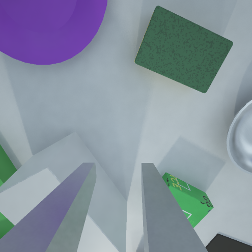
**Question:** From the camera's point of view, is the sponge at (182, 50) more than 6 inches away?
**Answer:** Yes

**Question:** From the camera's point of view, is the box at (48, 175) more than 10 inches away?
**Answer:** No

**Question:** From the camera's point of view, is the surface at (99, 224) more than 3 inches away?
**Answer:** Yes

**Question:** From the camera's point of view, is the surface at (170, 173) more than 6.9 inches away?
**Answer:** Yes

